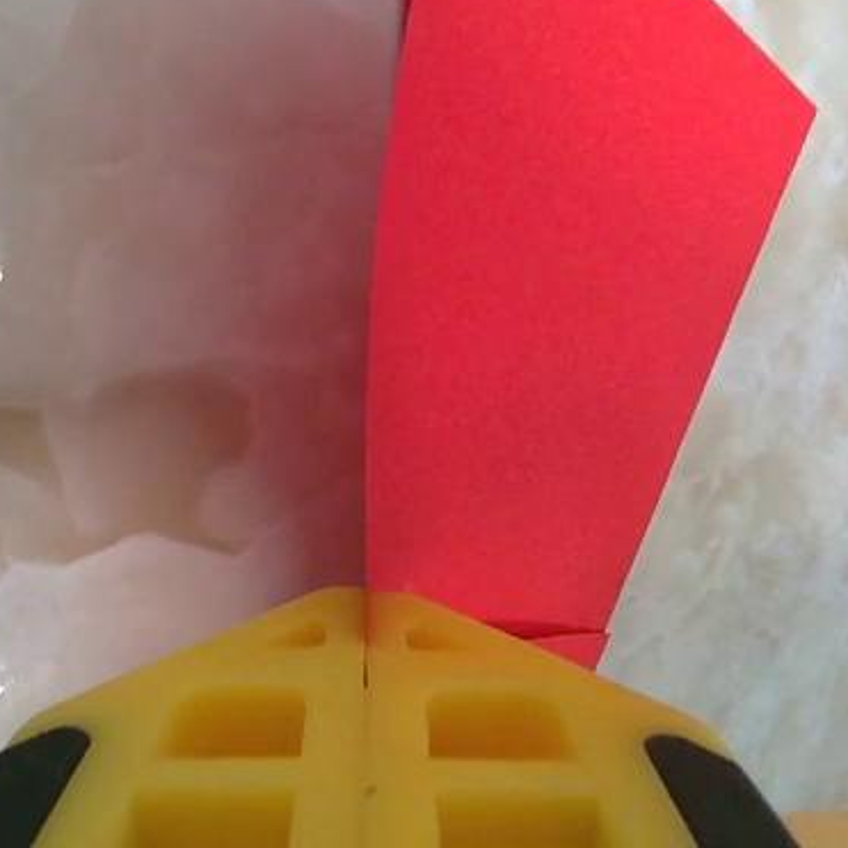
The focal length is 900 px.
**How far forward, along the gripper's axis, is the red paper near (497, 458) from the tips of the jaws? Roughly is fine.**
roughly 46 mm

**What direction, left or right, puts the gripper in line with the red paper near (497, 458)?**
right

